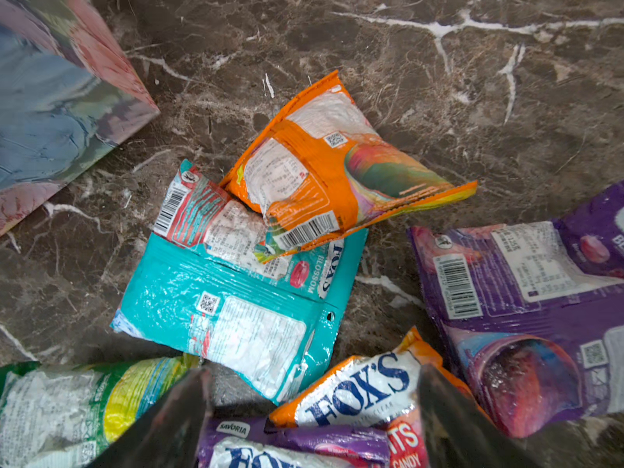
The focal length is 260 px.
Question: The green packet near <50, 413> relative to the end effector axis, up/down, as seen from the wrist camera, in mm? Return JSON. Count down as positive.
Answer: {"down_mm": 92}

Question: How far apart sideways are the gripper tips and the green packet near <50, 413>, and in what direction, in mm? Return JSON. Count left as positive.
Answer: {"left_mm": 176}

Question: Are the gripper fingertips closer than 47 mm to the orange packet near <325, 179>? Return JSON.
Answer: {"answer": false}

Question: How much further along its pointing direction must the tool tip go to reach the level of the teal packet near <237, 311>, in mm? Return JSON.
Answer: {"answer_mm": 73}

Question: In the direction the gripper is pointing, how far off is the green packet near <50, 413>, in mm? Return JSON.
Answer: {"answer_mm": 42}

Question: Relative to my fingertips, how far to the side is the teal packet near <237, 311>, in mm? Return JSON. Count left as positive.
Answer: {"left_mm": 50}

